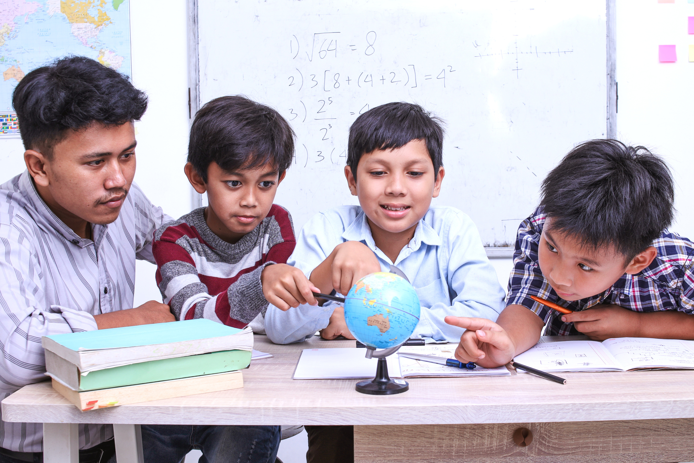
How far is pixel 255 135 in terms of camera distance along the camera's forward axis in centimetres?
154

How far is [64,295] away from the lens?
132 cm

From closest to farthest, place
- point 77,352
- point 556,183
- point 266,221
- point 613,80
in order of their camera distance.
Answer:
point 77,352 < point 556,183 < point 266,221 < point 613,80

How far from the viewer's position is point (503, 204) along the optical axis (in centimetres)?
282

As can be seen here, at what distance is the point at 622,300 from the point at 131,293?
1.45m

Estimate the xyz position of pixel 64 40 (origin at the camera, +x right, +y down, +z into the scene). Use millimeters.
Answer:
(-1594, -1077, 2844)

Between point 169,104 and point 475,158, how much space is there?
5.72 feet

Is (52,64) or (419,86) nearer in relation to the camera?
(52,64)

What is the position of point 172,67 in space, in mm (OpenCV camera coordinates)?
(-983, -925, 2836)

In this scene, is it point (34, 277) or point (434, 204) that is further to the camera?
point (434, 204)

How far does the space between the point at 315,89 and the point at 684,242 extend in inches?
78.8

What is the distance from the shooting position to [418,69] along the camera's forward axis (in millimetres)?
2770

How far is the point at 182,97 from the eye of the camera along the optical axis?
284 cm

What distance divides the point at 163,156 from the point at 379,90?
128cm

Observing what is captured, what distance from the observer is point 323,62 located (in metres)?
2.78

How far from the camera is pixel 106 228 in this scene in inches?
59.3

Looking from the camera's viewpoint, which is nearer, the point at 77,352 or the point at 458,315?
the point at 77,352

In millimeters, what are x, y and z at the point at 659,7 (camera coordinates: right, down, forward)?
(1700, -1217, 2738)

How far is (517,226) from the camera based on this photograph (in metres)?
2.81

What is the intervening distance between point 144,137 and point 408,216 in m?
1.99

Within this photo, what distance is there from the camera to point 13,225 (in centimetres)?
121

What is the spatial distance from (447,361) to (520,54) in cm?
224

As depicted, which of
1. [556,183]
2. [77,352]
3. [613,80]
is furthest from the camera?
[613,80]
